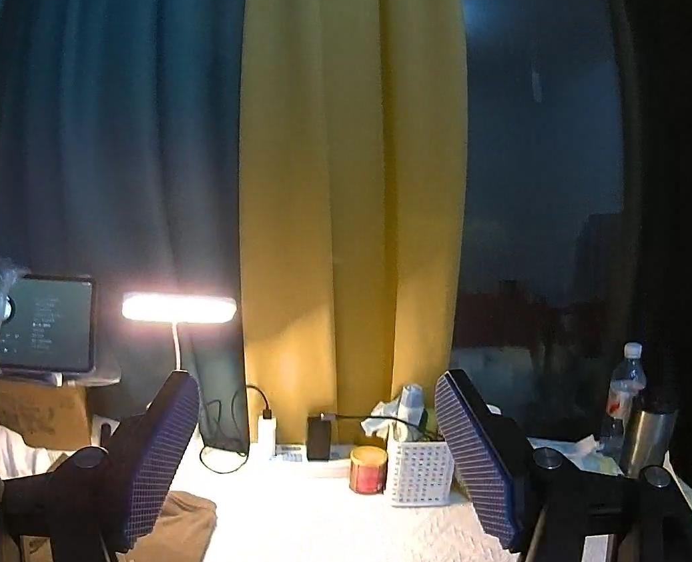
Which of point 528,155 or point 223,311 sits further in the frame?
point 528,155

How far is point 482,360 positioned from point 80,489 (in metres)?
0.853

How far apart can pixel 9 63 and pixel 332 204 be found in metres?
0.729

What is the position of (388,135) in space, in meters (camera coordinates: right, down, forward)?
(0.066, -0.220, 0.595)

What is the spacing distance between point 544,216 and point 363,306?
18.45 inches

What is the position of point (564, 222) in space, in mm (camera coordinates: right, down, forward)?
(483, -123, 809)

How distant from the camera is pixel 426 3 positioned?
1.551 ft

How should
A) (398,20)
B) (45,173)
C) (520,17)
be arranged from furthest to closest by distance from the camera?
(520,17) > (45,173) > (398,20)

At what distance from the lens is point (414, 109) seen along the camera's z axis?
20.69 inches

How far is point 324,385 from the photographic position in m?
0.637

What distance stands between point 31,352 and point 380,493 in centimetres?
59.5

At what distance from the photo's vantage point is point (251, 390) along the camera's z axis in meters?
0.654

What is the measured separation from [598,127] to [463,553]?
2.968ft

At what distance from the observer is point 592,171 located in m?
0.803

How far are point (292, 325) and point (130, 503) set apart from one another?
556mm

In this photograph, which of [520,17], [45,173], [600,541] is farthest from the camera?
[520,17]

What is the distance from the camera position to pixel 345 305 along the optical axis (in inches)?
24.26

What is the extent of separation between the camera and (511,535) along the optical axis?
0.065 meters

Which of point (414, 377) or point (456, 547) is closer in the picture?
point (456, 547)

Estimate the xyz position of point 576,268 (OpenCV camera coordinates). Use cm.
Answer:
(52.1, -2.4, 82.4)

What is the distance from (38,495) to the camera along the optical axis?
59mm

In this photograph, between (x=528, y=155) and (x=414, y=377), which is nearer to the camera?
(x=414, y=377)

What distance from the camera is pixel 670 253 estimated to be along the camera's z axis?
796 mm
